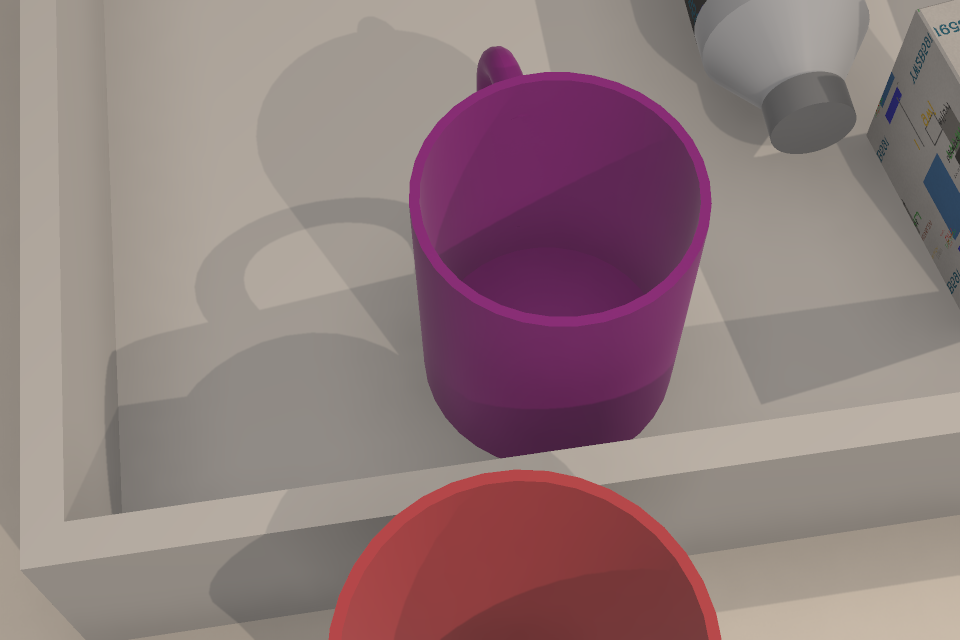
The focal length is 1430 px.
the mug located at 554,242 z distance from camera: 50 centimeters
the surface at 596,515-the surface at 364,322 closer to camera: the surface at 596,515
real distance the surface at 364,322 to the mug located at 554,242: 7 centimeters
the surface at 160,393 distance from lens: 48 centimeters
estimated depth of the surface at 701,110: 53 centimeters
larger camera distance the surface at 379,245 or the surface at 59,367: the surface at 379,245
